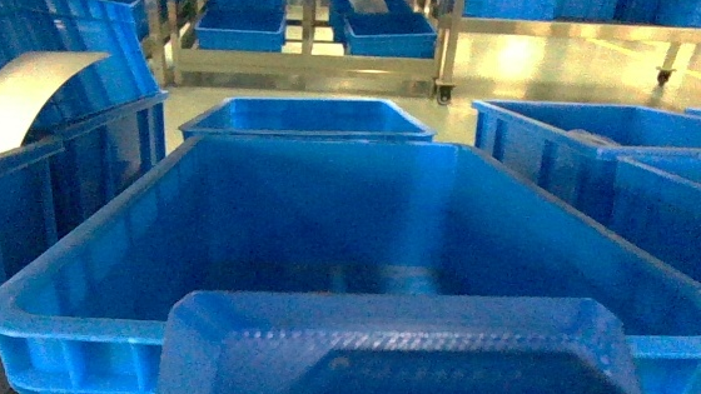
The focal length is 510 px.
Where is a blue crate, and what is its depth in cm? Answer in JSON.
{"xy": [243, 118], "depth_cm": 98.3}
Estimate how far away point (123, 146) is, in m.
0.777
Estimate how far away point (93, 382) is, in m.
0.195
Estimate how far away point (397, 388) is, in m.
0.074
